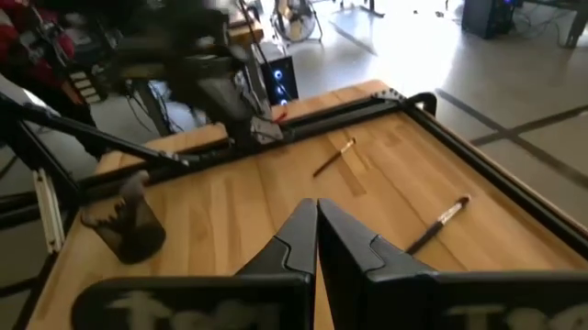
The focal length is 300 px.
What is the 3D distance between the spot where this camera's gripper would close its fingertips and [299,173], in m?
0.47

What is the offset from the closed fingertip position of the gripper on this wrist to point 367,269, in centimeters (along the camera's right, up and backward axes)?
(0.5, -0.3, 4.9)

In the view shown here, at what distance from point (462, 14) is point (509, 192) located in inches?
138.58

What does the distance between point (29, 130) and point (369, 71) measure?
2.75m

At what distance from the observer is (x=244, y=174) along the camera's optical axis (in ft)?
1.98

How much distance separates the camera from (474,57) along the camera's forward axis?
106.45 inches

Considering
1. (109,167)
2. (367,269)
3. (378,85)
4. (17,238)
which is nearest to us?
(367,269)

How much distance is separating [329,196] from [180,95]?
0.972ft

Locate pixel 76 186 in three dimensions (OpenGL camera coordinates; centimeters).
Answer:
(-43.1, -4.9, -59.3)

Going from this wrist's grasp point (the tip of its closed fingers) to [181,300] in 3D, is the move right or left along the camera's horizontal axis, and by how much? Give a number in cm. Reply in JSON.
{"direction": "left", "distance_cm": 2.3}

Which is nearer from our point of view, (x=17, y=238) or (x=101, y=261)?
(x=101, y=261)

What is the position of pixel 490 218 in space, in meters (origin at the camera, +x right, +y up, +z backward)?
(0.284, -0.081, -0.425)

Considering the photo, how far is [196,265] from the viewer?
452 millimetres

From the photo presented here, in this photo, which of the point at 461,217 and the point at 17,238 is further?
the point at 17,238

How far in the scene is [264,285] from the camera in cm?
3.5

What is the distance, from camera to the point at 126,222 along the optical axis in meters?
0.43

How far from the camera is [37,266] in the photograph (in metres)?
0.52

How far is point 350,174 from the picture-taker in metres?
0.55

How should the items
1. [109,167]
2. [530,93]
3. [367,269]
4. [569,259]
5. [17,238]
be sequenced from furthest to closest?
[530,93] > [109,167] > [17,238] > [569,259] > [367,269]

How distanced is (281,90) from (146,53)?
1.99m

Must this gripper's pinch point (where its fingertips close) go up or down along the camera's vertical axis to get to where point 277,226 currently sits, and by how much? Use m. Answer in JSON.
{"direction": "down", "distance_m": 0.086}

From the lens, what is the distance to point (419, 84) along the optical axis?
2499 millimetres

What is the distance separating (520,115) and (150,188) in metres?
2.27

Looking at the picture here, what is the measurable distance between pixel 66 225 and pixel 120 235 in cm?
22.1

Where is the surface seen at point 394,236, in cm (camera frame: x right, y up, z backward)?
(14.8, -10.8, -43.0)

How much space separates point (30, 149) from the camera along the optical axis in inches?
20.36

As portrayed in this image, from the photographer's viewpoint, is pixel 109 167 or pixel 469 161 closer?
pixel 469 161
